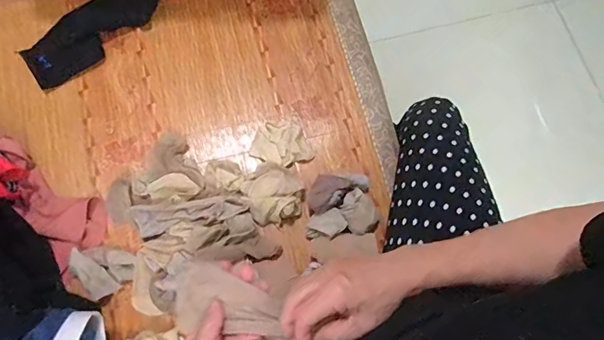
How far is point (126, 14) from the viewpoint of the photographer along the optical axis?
2.215ft

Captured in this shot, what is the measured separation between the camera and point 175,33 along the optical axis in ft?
2.25

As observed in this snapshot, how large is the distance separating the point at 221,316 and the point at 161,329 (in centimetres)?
18.8

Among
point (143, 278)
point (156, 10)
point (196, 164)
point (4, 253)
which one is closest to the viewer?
point (4, 253)

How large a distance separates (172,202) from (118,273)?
0.396 feet

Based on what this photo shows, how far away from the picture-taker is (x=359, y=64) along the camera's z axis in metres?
0.68

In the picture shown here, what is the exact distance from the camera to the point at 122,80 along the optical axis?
0.66 metres

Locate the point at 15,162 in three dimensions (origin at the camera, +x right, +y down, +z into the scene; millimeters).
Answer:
(-412, -11, 591)

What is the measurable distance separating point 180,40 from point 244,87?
5.38 inches

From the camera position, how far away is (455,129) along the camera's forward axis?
61.0 centimetres

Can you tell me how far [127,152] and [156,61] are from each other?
0.524ft

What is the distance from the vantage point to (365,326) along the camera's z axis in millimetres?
394

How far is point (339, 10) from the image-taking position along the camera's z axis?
706 mm

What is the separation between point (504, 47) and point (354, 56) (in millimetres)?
681

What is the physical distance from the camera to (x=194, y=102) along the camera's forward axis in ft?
2.15

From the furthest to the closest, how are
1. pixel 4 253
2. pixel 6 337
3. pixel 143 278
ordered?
pixel 143 278, pixel 4 253, pixel 6 337

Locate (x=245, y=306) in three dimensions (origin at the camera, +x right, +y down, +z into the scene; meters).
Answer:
(-0.062, 0.149, 0.449)

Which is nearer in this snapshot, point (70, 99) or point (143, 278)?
point (143, 278)

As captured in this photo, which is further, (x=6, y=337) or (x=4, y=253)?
(x=4, y=253)

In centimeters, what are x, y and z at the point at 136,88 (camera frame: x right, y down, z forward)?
(-26.4, -13.1, 65.7)

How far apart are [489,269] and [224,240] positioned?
32.4 cm

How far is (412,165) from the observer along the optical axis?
596 mm

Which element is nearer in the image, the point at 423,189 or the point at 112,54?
the point at 423,189
